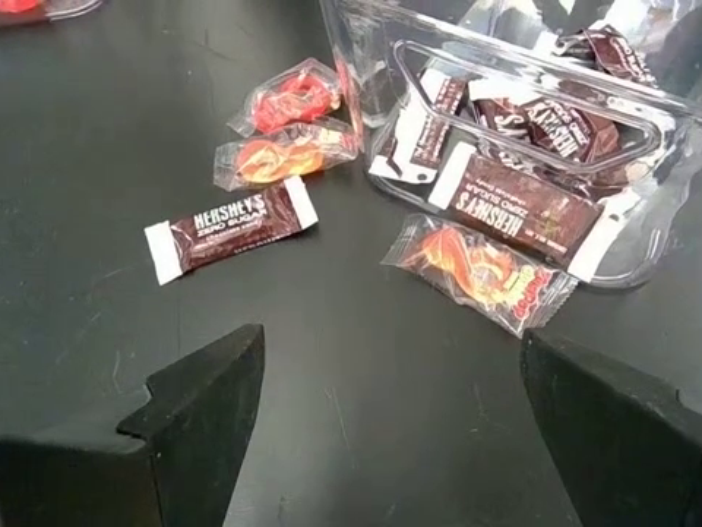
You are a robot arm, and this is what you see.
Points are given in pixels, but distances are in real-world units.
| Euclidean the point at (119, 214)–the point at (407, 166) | 0.147 meters |
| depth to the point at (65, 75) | 0.296 meters |
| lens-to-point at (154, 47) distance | 0.302 meters |
